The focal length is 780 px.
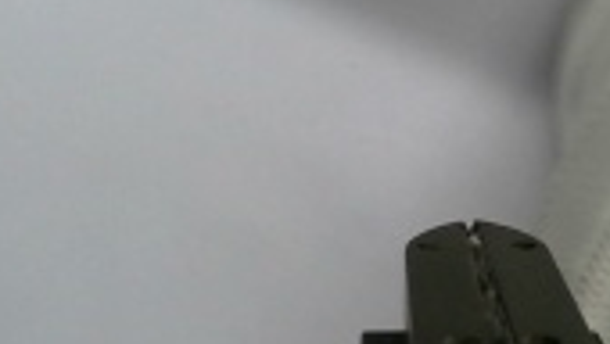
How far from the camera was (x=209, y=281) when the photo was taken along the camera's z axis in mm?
210

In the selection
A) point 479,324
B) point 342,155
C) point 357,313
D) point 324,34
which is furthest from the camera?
point 324,34

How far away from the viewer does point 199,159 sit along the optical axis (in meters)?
0.236

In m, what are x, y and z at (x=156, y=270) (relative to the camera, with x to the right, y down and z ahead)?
(-0.039, 0.027, 0.213)

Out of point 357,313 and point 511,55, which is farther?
point 511,55

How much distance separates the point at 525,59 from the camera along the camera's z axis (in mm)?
254

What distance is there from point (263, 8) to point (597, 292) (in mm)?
186

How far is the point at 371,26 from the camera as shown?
10.49 inches

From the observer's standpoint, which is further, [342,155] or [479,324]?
[342,155]

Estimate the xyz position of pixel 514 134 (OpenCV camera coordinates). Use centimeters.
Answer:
(6.4, -1.2, 23.4)

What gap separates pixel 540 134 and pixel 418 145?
3.8 centimetres

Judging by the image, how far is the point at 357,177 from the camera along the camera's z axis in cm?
22.8

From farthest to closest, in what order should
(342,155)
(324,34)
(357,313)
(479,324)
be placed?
(324,34)
(342,155)
(357,313)
(479,324)

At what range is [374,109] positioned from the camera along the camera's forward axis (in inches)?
9.58

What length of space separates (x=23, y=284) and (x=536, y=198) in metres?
0.142

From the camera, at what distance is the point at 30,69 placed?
26.2 centimetres

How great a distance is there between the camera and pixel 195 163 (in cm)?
23.5

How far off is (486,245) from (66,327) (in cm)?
13.3

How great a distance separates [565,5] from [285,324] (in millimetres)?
153

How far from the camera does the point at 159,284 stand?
0.210 metres

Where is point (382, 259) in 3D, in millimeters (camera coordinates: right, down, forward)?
(21, 24, 210)

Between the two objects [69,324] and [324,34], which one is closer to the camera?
[69,324]

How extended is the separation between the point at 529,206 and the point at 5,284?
0.144 metres
